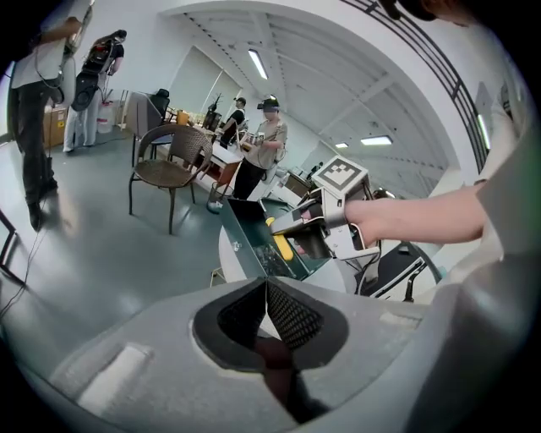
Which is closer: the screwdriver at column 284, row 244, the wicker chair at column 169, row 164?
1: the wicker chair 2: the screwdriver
2
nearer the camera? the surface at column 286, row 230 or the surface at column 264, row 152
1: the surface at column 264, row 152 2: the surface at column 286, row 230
2
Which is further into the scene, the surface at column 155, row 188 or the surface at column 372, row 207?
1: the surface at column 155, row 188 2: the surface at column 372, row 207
1
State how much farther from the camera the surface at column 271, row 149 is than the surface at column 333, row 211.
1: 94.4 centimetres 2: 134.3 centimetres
2
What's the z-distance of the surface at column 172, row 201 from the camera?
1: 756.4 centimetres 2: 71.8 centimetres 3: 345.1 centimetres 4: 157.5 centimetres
2
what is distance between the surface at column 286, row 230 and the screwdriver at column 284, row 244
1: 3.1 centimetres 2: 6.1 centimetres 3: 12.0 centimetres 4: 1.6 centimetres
1
